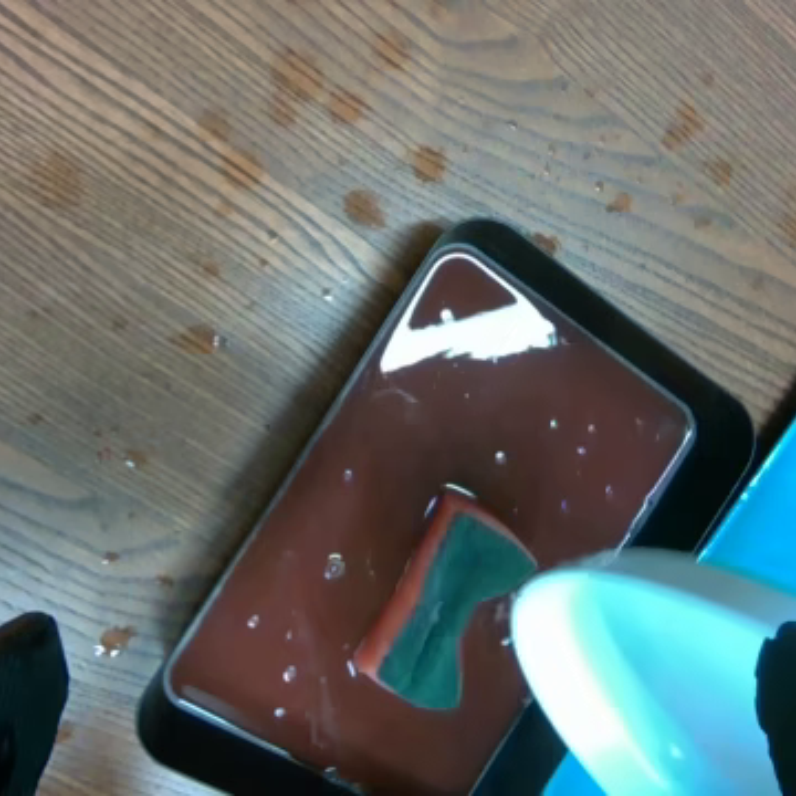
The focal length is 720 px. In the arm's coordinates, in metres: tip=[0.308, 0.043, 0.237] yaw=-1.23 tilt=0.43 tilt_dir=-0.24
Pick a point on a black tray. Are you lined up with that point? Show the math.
Black tray: at (202, 666)
Where the gripper would land: (283, 420)
Offset right in the picture: about -0.038 m
Offset up in the picture: about -0.114 m
Picture right, in the arm's axes = (cos(yaw), sin(yaw)) = (cos(-1.23), sin(-1.23)) = (0.334, -0.942)
Picture up, in the arm's axes = (-sin(yaw), cos(yaw)) = (0.942, 0.334)
Move = offset right * picture right + offset up * picture up = -0.038 * (0.334, -0.942) + (-0.114) * (0.942, 0.334) = (-0.120, -0.002) m
New position = tip + move = (0.308, 0.043) + (-0.120, -0.002) = (0.188, 0.041) m
Distance to move = sqrt((-0.120)^2 + (-0.002)^2) = 0.120 m
Lined up (within 0.02 m)? 0.120 >= 0.02, so no
